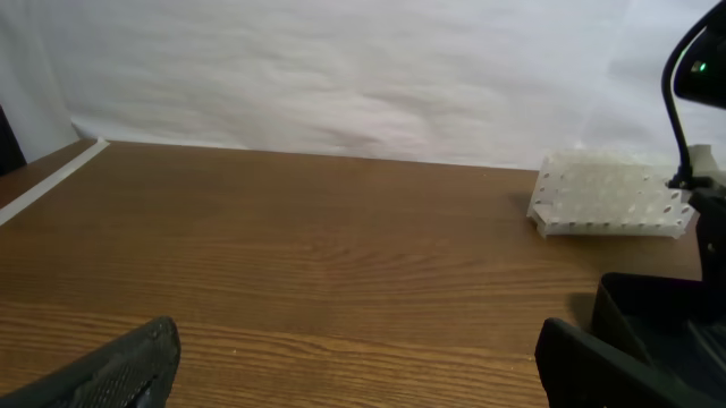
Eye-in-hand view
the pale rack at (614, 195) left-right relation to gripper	Right
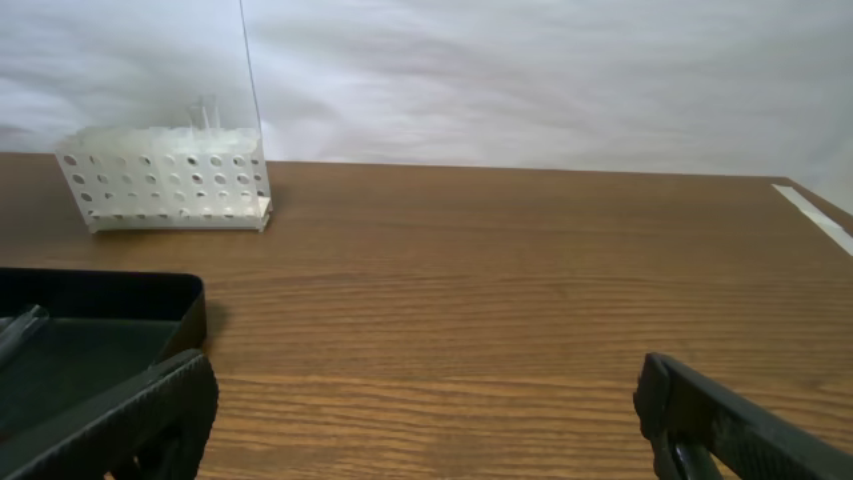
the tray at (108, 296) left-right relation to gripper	Left
